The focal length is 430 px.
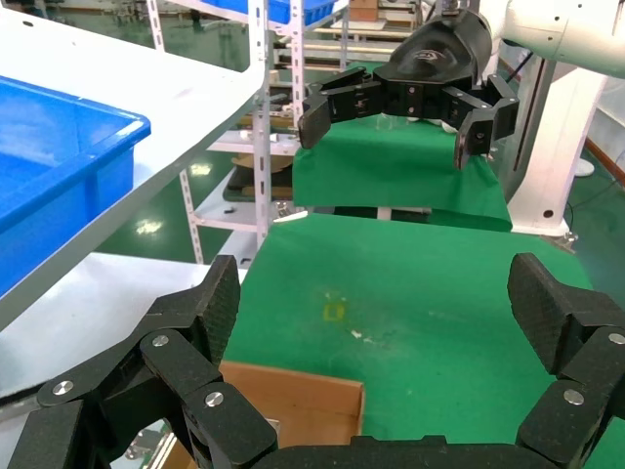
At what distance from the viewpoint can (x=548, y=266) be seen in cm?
77.5

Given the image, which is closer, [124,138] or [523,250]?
[124,138]

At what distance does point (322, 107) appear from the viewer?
303 millimetres

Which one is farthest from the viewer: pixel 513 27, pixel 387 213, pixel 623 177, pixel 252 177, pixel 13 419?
pixel 623 177

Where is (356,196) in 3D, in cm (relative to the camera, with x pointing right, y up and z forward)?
(15.3, 12.7, 143.9)

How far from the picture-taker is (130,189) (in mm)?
400

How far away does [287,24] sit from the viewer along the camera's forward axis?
1.246 meters

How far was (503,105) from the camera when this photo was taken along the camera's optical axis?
0.261 meters

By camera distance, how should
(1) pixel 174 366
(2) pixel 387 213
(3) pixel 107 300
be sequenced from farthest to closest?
(2) pixel 387 213 → (3) pixel 107 300 → (1) pixel 174 366

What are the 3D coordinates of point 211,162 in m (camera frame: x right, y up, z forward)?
(-0.698, 0.501, 3.032)

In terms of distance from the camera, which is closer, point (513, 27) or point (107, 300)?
point (513, 27)

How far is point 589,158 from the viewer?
11.135 feet

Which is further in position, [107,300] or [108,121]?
[107,300]

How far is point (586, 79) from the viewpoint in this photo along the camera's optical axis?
62.52 inches

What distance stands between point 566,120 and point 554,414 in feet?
6.428

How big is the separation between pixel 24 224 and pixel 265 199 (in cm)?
60.4

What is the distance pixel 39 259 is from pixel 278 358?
1.149 feet

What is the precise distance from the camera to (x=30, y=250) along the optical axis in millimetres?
292

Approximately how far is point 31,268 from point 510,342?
59.5 cm

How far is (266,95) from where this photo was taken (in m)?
0.735

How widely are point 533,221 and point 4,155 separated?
2.062 m

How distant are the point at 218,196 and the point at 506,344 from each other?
141.4 centimetres

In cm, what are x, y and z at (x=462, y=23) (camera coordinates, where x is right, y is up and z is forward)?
(12.5, 17.5, 34.5)
